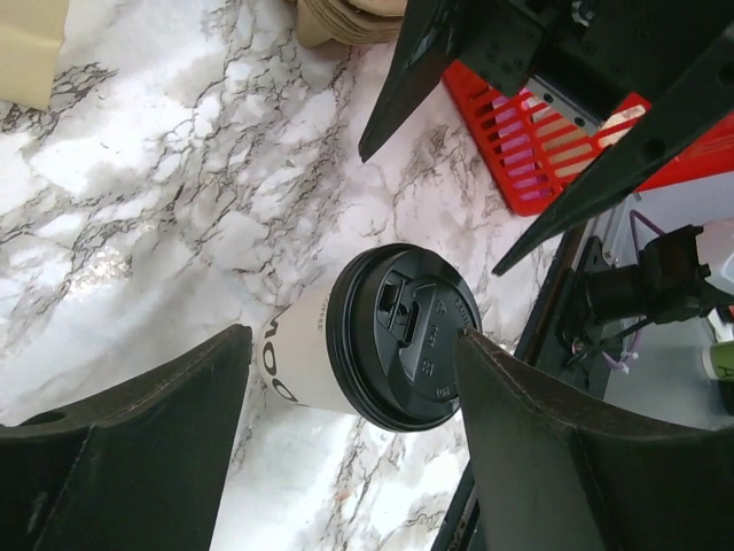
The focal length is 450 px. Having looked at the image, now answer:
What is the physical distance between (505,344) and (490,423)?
0.356m

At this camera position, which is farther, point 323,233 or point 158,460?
point 323,233

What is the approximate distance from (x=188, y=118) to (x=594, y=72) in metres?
0.234

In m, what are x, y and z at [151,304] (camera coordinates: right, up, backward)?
(-0.120, -0.013, -0.245)

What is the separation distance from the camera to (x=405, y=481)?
1.082ft

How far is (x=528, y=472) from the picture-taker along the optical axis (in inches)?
3.17

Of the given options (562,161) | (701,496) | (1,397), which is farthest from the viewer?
(562,161)

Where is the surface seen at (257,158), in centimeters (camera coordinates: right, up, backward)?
(-7.7, 8.4, -30.8)

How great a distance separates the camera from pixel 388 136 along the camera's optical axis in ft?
0.766

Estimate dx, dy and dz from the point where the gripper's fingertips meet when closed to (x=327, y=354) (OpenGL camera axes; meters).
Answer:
(-0.012, -0.012, -0.042)

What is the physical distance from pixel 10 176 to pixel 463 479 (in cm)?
36.6

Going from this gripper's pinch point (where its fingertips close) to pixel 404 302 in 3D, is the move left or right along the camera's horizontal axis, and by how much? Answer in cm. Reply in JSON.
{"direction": "right", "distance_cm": 2.1}

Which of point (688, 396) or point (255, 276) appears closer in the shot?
point (255, 276)

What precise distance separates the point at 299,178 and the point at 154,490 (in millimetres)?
270

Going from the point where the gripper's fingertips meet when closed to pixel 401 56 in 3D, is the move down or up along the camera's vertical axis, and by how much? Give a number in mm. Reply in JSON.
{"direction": "up", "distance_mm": 120}

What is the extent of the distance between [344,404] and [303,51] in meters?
0.288

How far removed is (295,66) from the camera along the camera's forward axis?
0.348 metres

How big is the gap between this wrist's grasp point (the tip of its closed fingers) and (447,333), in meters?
0.081

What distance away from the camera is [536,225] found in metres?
0.198

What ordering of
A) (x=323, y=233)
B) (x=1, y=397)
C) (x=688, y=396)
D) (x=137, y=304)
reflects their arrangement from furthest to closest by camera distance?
1. (x=688, y=396)
2. (x=323, y=233)
3. (x=137, y=304)
4. (x=1, y=397)

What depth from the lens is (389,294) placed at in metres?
0.192

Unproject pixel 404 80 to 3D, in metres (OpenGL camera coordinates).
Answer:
(0.016, 0.092, -0.206)

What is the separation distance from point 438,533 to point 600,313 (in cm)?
33.6

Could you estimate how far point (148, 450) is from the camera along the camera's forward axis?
0.081 m

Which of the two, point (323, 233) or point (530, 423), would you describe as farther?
point (323, 233)

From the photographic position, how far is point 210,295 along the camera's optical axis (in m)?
0.268

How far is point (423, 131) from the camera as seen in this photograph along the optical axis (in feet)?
1.425
